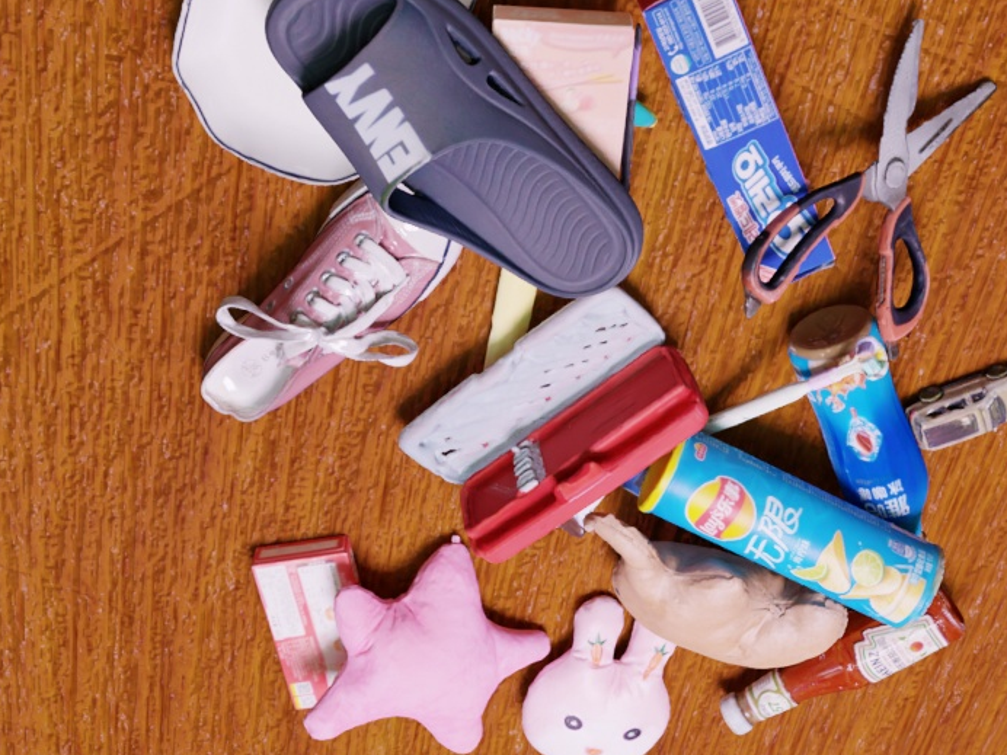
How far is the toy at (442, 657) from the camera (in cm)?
104.3
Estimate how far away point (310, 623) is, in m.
1.048
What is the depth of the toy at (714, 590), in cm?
100.2
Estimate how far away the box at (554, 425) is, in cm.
92.8
